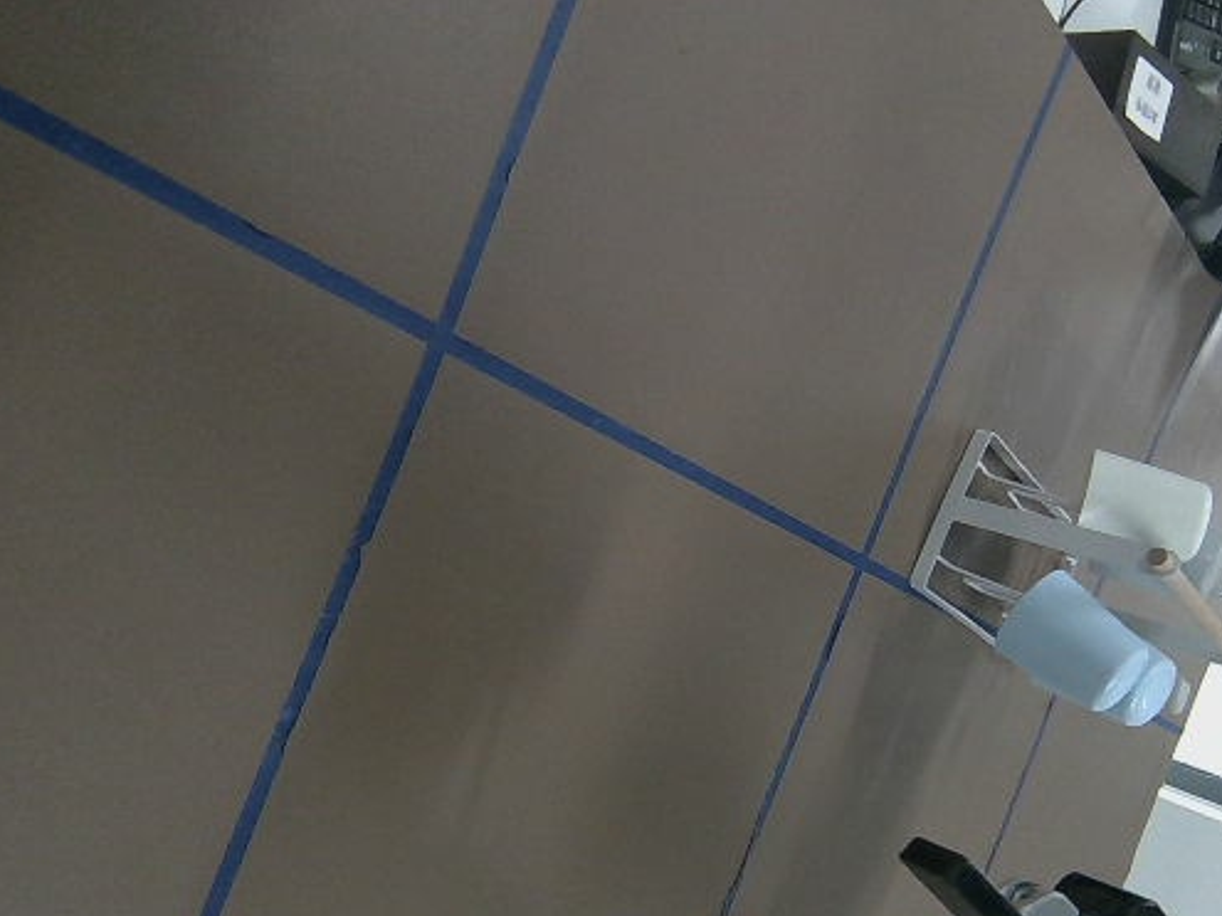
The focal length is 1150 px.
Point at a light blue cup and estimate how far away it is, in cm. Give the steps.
Position in the image: (1060, 635)
Edges: (1019, 600), (1126, 694)
Size in the image = √((1126 − 1019)² + (694 − 600)²) = 142 px
True size ≈ 9.9 cm
Depth = focal length × true size / size in the image = 1150 × 9.9 / 142 = 80.2 cm
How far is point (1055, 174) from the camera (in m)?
0.851
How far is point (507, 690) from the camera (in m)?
0.612
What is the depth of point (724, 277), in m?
0.640
